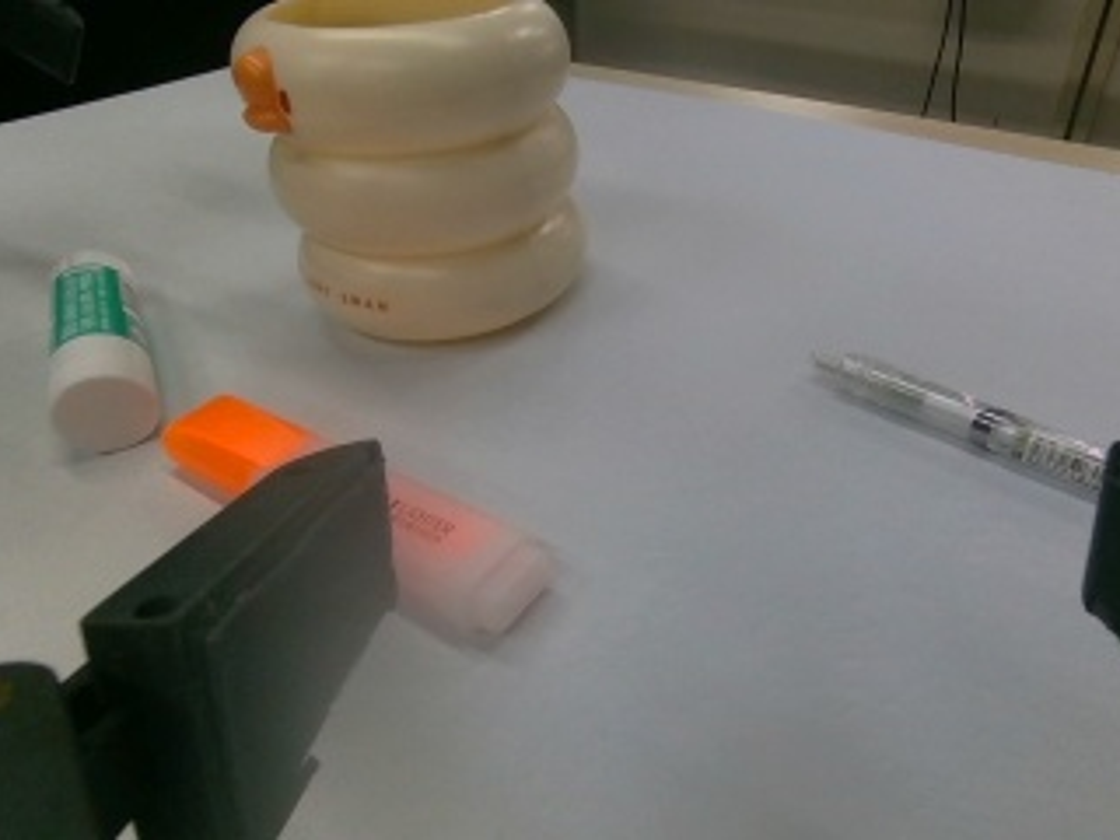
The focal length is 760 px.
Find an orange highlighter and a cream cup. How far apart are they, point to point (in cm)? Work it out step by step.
Orange highlighter: pixel (474, 568), depth ≈ 16.5 cm
Cream cup: pixel (372, 78), depth ≈ 20.0 cm
Difference in the image plane ≈ 12.8 cm
Depth difference = 20.0 - 16.5 = 3.5 cm
Distance = √(difference in the image plane² + depth difference²) = √(12.8² + 3.5²) = 13.3 cm
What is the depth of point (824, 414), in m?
0.225
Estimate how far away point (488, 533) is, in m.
0.171
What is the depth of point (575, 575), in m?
0.181
